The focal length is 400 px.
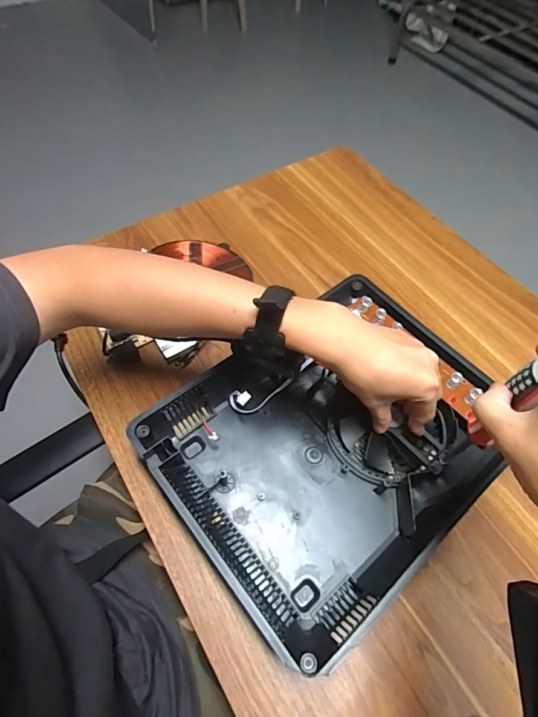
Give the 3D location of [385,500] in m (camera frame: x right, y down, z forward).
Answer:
(0.119, 0.145, 0.411)

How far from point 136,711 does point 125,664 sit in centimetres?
4.2

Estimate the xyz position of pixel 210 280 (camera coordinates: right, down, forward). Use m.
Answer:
(-0.049, -0.065, 0.338)

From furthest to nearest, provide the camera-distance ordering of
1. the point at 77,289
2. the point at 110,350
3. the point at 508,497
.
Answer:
the point at 110,350 → the point at 508,497 → the point at 77,289

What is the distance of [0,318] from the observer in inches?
11.88

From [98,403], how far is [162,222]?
0.319 meters

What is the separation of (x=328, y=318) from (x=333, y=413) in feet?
0.492

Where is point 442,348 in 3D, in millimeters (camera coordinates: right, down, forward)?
(200, -12, 466)

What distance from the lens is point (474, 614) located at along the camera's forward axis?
1.235 ft

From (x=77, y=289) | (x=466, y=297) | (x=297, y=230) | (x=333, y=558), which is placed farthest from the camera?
(x=297, y=230)

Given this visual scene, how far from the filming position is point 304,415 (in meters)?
0.454

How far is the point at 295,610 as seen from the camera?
1.177ft

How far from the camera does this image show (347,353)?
332mm

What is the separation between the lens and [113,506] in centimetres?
53.8

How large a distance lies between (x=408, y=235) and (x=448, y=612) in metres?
0.506

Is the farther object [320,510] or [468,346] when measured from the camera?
[468,346]

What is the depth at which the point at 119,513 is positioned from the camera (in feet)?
1.761

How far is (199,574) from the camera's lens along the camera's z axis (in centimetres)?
38.7

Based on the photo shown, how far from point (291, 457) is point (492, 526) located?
22.0 cm

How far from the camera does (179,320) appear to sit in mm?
340

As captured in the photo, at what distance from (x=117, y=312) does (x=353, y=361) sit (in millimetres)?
201

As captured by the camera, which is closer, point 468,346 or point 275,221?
point 468,346

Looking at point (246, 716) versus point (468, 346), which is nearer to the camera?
point (246, 716)
